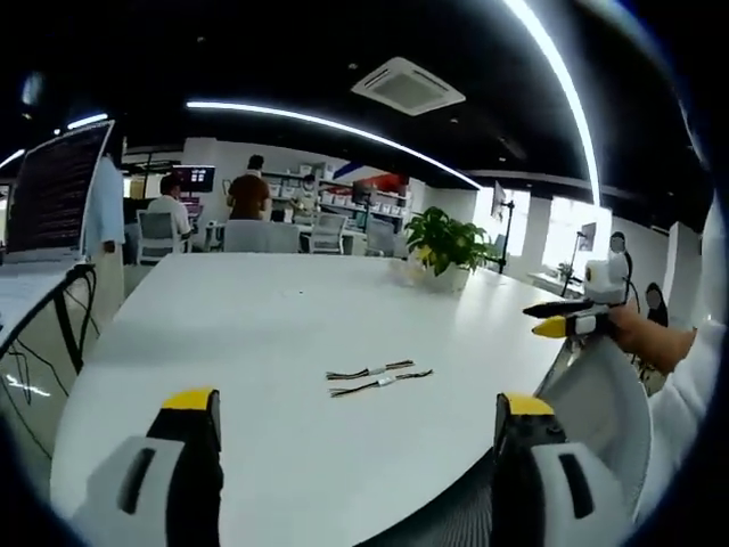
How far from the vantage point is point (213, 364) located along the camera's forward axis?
0.992 feet

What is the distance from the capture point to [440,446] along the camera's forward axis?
22.6 cm

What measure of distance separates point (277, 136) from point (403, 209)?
3970 mm

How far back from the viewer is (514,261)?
497.7 centimetres

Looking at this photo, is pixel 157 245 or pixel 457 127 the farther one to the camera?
pixel 457 127

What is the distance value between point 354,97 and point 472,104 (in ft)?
5.630

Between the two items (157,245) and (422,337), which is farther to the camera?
(157,245)

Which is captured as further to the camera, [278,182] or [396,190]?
[396,190]

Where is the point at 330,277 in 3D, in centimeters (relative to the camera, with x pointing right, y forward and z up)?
(-11.2, 88.8, 2.6)

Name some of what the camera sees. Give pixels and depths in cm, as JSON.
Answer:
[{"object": "white desk", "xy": [273, 319], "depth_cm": 48.6}]

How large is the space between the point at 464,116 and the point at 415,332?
3772mm

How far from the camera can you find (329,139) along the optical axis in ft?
16.341

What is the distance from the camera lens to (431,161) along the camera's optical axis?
508.4 cm

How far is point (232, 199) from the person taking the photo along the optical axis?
2189mm

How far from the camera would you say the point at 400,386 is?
33.7 cm

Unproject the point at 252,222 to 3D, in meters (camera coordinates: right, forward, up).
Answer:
(-0.621, 1.248, 0.352)

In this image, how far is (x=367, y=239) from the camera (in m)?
3.658

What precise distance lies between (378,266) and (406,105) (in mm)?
2539
